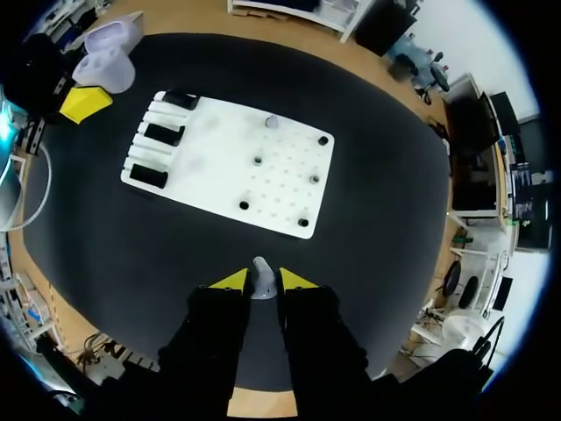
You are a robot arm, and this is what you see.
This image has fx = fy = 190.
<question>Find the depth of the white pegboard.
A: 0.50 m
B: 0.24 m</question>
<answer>B</answer>
